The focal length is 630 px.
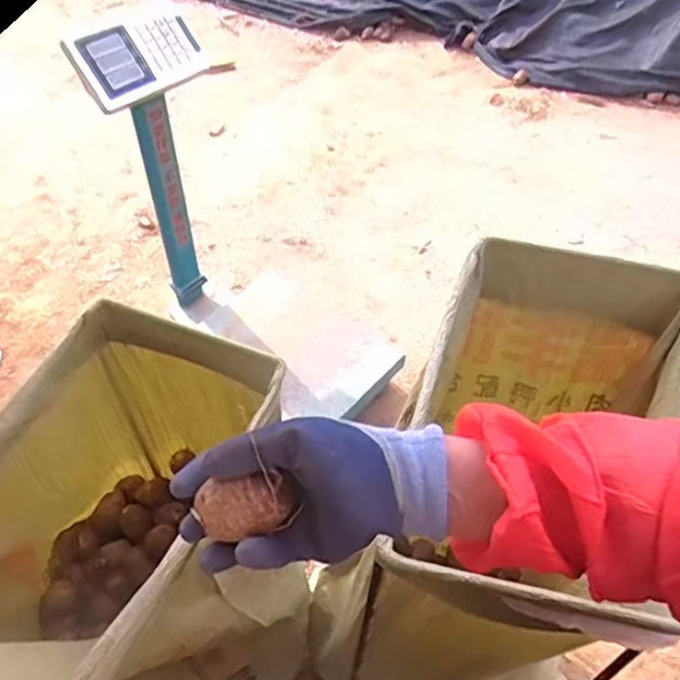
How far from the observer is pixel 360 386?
4.767 ft

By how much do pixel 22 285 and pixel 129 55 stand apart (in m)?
0.957

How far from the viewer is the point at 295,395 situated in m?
1.436

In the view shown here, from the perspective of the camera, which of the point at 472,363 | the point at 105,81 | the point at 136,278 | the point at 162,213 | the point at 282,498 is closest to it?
the point at 282,498

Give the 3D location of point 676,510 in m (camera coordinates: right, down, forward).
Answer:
(0.173, 0.088, 0.328)

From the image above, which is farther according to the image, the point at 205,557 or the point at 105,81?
the point at 105,81

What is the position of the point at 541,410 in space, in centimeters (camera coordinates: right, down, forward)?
(28.1, 9.8, 88.6)

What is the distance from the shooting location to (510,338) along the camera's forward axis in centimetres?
81.1

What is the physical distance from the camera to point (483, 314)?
2.613ft

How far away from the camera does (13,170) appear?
2196 mm

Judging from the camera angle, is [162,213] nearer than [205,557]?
No

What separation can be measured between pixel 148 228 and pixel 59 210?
32.7 centimetres

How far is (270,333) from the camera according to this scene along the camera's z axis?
5.285 feet

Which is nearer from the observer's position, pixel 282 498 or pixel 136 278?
pixel 282 498

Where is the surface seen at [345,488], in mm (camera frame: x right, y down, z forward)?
(3, 87, 369)

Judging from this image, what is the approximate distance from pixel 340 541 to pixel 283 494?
0.044 m

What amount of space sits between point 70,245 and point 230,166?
62.0cm

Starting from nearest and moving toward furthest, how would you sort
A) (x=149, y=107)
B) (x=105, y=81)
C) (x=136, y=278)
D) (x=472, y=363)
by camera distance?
(x=472, y=363) < (x=105, y=81) < (x=149, y=107) < (x=136, y=278)

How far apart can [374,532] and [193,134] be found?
225.1 centimetres

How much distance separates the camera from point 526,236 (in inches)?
87.05

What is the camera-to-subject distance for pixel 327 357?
4.965ft

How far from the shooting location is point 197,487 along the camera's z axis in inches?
15.48

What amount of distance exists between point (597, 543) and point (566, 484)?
0.113 feet
